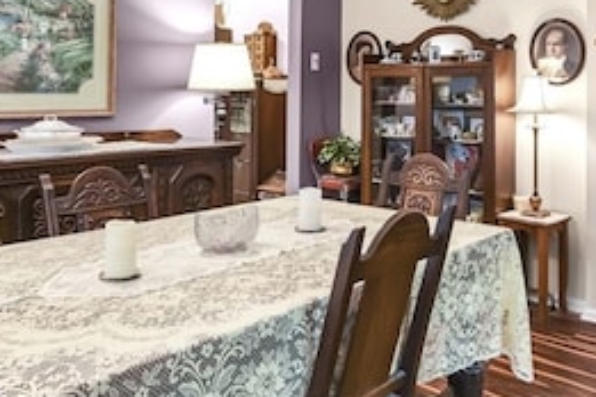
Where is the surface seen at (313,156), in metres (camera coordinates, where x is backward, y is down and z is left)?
(-4.66, -0.32, -0.12)

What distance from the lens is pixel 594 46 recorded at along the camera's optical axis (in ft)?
11.4

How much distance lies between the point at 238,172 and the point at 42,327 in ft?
13.9

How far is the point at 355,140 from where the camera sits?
4692mm

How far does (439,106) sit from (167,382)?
3.22 m

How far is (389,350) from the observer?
1618 millimetres

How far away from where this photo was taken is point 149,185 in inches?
98.2

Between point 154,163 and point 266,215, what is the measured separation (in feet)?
2.92

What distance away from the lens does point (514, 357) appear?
221 cm

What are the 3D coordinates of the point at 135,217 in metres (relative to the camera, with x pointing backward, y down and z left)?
(-2.56, 0.06, 0.61)

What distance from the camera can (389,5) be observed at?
176 inches

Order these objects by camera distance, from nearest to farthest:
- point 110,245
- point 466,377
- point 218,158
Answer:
1. point 110,245
2. point 466,377
3. point 218,158

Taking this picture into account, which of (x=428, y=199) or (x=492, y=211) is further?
(x=492, y=211)

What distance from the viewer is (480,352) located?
6.99 feet

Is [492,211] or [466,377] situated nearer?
[466,377]

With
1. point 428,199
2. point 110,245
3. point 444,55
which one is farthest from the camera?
point 444,55

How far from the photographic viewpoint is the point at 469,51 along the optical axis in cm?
402

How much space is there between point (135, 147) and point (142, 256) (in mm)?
1399

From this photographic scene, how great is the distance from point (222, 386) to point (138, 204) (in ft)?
4.14

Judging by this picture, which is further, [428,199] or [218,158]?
[218,158]

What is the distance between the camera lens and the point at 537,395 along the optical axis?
2.88m

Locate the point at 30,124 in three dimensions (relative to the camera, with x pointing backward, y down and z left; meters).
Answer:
(-3.17, -0.37, 1.28)

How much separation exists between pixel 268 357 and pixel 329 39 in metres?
3.63
